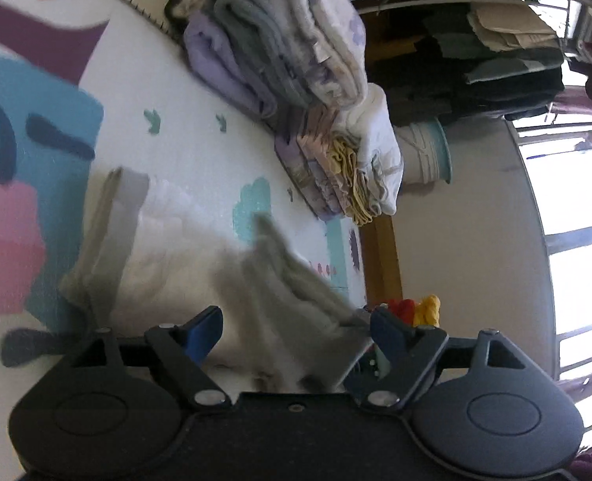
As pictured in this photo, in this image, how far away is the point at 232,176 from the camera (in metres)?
0.326

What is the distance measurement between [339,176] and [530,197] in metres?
1.408

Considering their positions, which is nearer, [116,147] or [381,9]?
[116,147]

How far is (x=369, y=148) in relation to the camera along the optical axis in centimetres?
39.3

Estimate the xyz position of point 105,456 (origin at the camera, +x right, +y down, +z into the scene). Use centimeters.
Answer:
(-3.5, 4.0, 3.4)

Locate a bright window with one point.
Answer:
(571, 226)

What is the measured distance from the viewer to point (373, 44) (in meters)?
1.184

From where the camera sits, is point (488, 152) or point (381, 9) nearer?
point (381, 9)

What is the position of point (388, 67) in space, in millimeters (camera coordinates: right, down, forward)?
(452, -849, 1191)

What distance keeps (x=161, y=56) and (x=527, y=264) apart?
65.16 inches

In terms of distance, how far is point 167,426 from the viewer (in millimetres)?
46

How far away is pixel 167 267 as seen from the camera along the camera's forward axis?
16.4 cm

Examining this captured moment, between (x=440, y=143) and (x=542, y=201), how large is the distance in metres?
0.740

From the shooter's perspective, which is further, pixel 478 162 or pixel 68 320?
pixel 478 162

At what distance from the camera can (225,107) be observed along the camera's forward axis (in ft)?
1.079

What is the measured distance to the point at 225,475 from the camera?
0.036 m

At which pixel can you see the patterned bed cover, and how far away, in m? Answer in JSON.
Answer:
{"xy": [158, 93], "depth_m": 0.222}

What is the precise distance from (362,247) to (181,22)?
926mm

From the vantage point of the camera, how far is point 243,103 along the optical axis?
34.8 cm
